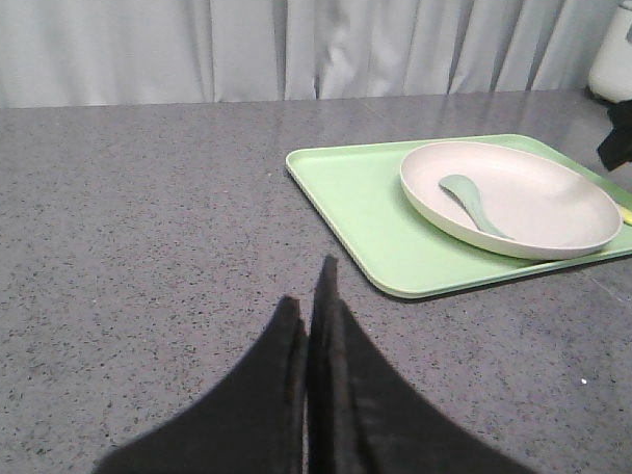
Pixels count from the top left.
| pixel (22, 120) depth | 25 inches. |
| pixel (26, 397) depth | 12 inches. |
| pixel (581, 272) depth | 19 inches. |
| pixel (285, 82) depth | 30 inches. |
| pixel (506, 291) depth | 17 inches. |
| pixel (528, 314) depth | 16 inches. |
